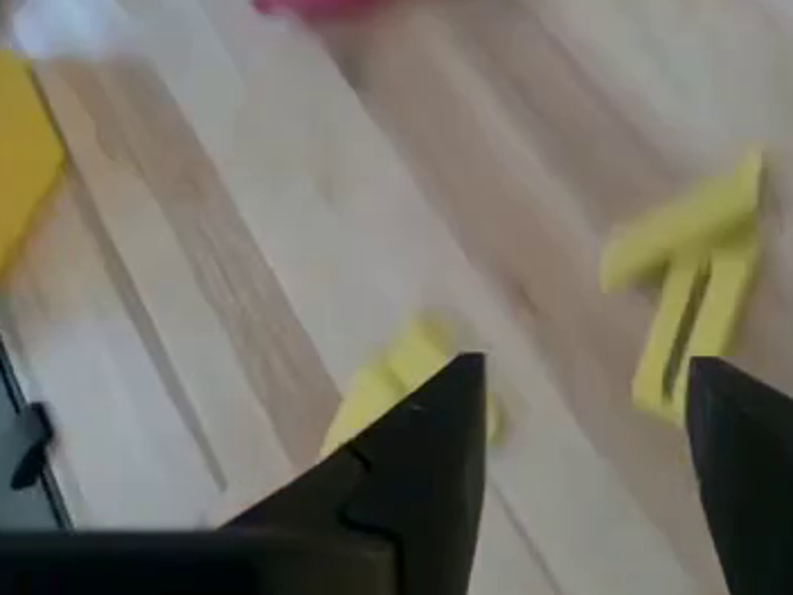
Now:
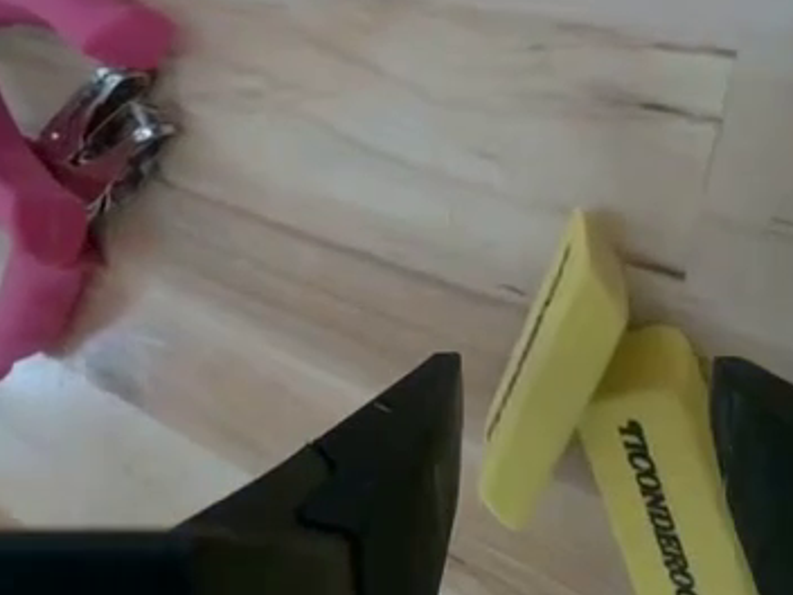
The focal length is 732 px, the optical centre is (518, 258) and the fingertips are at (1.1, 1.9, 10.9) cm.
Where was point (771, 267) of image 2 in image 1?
out of view
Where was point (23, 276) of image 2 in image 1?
out of view
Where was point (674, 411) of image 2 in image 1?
[739, 271]
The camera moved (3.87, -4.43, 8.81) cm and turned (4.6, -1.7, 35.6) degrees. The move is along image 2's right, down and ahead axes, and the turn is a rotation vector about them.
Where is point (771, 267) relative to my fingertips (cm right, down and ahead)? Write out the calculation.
Same point in image 1: out of view, so can't triangulate
Estimated depth ≈ 11.6 cm
Right of the camera = (x - centre x) × depth / focal length = (771 - 518) × 11.6 / 732 = 4.0 cm
Down from the camera = (y - centre y) × depth / focal length = (267 - 258) × 11.6 / 732 = 0.1 cm
From the fingertips = (right, down, depth) - fingertips = (4.0, 0.1, 11.6) - (1.1, 1.9, 10.9) = (2.9, -1.8, 0.7) cm
Is that point where the fingertips would close? maybe
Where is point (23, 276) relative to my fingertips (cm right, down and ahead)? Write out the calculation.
Same point in image 1: out of view, so can't triangulate
Estimated depth ≈ 20.0 cm
Right of the camera ≈ -13.7 cm
Down from the camera ≈ 0.5 cm
From the fingertips = (right, down, depth) - fingertips = (-13.7, 0.5, 20.0) - (1.1, 1.9, 10.9) = (-14.8, -1.4, 9.1) cm
Is that point where the fingertips would close? no
